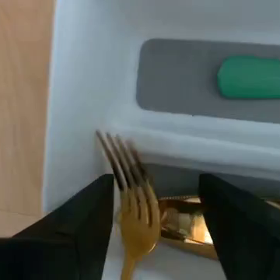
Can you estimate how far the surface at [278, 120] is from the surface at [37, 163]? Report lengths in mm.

114 mm

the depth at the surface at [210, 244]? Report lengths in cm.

10.9 cm

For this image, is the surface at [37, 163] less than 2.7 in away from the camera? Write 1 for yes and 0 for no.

0

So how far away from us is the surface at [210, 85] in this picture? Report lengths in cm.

10.9 cm

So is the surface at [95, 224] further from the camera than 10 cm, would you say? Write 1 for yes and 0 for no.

0

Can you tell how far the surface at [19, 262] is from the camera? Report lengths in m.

0.035 m

